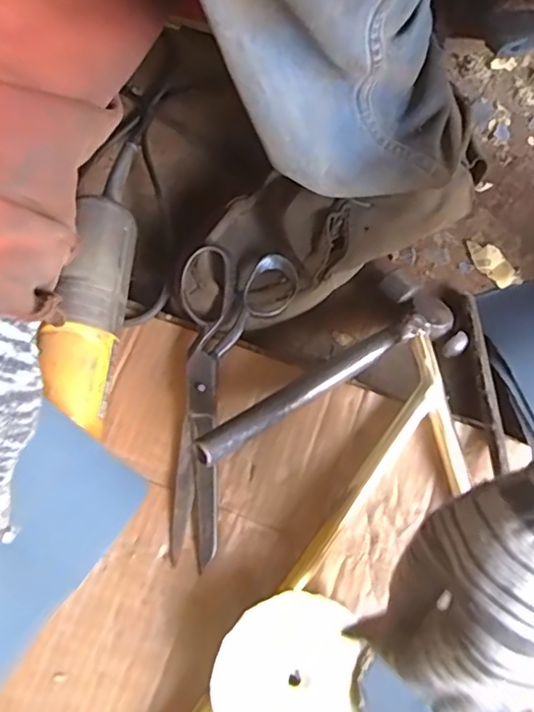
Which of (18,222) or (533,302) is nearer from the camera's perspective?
(18,222)

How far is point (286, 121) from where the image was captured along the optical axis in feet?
0.995

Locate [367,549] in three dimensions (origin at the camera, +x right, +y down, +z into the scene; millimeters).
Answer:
(73, 140, 412)

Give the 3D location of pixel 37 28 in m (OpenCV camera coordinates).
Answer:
(-0.106, -0.151, 0.264)

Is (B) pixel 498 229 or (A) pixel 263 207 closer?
(A) pixel 263 207

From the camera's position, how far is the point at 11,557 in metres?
0.330

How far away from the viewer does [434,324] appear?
47.1 cm

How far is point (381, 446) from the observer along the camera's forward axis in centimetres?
41.9

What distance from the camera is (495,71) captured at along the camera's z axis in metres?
0.572

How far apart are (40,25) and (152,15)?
0.063m

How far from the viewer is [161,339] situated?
1.500ft

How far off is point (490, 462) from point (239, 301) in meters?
0.225

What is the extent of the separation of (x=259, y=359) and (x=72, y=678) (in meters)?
0.257

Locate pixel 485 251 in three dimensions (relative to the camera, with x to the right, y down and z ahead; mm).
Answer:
(198, -95, 518)

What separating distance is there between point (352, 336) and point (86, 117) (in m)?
0.278

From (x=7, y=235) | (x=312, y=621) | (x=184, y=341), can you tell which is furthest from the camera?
(x=184, y=341)

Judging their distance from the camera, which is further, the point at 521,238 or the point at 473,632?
the point at 521,238

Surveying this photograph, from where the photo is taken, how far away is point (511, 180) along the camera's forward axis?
54.2 cm

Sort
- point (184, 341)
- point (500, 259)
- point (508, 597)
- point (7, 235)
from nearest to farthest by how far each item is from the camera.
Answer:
point (508, 597), point (7, 235), point (184, 341), point (500, 259)

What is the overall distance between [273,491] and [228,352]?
0.362ft

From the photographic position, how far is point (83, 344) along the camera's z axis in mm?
394

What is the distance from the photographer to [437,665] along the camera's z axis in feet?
0.881

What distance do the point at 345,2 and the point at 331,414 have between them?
27.6 centimetres
